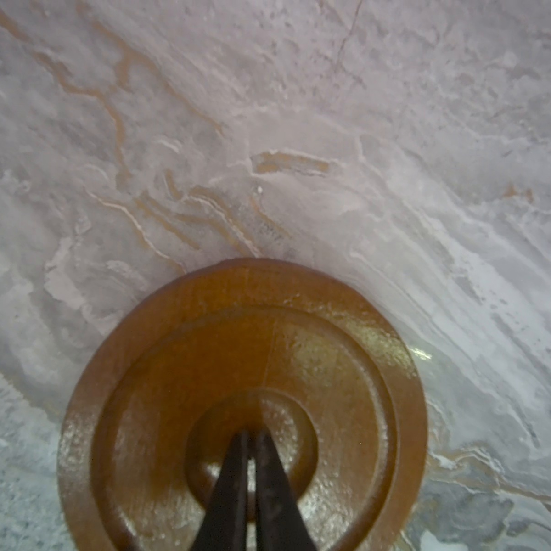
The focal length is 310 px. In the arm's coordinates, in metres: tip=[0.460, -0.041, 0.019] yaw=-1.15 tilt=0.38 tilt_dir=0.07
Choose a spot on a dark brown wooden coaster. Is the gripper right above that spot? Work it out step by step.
Dark brown wooden coaster: pixel (245, 381)
Where the gripper would land: (247, 433)
Gap right in the picture ≈ -0.001 m
Gap up in the picture ≈ 0.020 m
Picture right, in the arm's axes = (cos(yaw), sin(yaw)) = (cos(-1.15), sin(-1.15)) = (0.408, -0.913)
Picture up, in the arm's axes = (-sin(yaw), cos(yaw)) = (0.913, 0.408)
Move = gap right × picture right + gap up × picture up = -0.001 × (0.408, -0.913) + 0.020 × (0.913, 0.408) = (0.018, 0.009) m
Goal = tip + move = (0.460, -0.041) + (0.018, 0.009) = (0.478, -0.032) m
Distance to move = √(0.018² + 0.009²) = 0.02012 m
Lined up (within 0.02 m)? 0.02012 ≥ 0.02, so no
